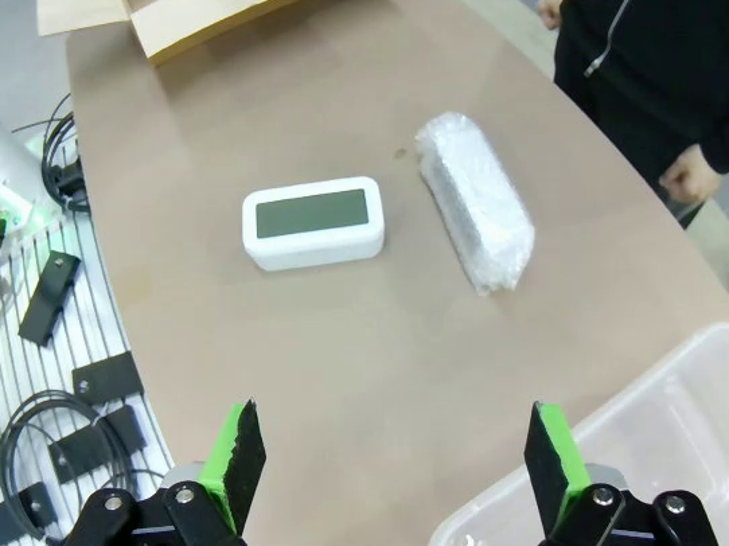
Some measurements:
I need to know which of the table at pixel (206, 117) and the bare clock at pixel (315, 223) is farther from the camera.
The table is further.
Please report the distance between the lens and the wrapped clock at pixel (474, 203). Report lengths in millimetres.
Around 377 millimetres.
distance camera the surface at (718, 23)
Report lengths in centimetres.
Its depth is about 37.3 centimetres.
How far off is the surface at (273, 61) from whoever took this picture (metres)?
Roughly 0.568 metres from the viewpoint.
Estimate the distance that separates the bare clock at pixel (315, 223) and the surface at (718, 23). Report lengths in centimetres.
Around 47.9 centimetres, point to point.
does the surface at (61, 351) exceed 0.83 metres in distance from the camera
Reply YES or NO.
NO
